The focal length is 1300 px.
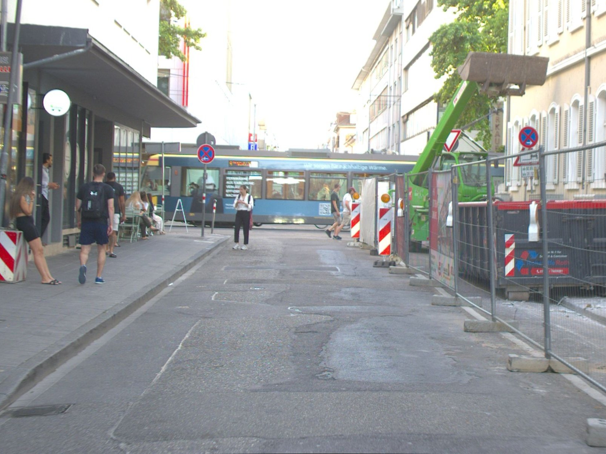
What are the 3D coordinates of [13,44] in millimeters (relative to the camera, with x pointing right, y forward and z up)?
(-4431, 19920, 2787)

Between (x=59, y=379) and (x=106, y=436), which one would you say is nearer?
(x=106, y=436)

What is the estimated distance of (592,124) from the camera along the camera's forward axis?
102 feet

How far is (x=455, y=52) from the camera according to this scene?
59.5m

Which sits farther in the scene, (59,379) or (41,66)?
(41,66)

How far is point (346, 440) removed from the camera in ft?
26.7

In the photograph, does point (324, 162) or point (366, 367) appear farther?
point (324, 162)

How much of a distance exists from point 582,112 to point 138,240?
11709mm

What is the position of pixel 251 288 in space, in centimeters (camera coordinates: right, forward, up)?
(-81, 2036, -96)

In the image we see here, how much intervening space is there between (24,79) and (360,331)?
7.29 metres

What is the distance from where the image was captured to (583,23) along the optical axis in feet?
106

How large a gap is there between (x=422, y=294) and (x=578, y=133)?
13759 millimetres

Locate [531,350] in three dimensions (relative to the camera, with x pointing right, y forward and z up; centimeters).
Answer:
(234, 1331, -127)

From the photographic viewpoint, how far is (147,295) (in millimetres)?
18197

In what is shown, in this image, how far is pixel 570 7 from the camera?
34990mm

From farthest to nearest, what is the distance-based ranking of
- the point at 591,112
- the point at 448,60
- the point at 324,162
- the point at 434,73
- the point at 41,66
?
the point at 434,73, the point at 448,60, the point at 324,162, the point at 591,112, the point at 41,66

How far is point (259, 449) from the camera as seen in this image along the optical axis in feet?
26.4

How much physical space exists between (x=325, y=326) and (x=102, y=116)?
16.7 m

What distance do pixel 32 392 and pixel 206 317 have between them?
6015mm

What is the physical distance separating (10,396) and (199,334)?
14.9 feet

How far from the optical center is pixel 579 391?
10453 mm

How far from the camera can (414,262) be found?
29.0 meters

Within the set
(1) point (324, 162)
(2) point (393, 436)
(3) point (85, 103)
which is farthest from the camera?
(1) point (324, 162)
